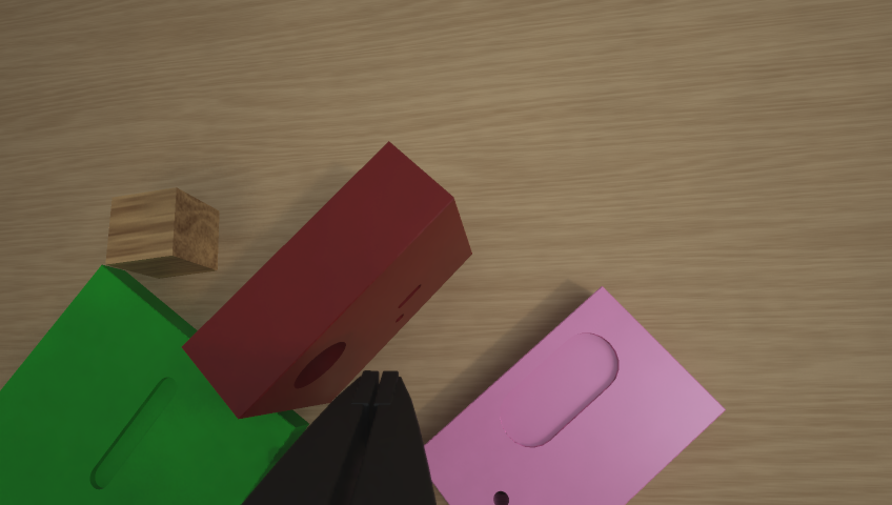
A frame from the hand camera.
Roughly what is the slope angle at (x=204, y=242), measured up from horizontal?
90 degrees

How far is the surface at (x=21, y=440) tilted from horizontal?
0 degrees

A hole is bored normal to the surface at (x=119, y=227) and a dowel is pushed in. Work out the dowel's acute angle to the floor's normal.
0 degrees

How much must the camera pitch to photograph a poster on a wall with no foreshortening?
74 degrees

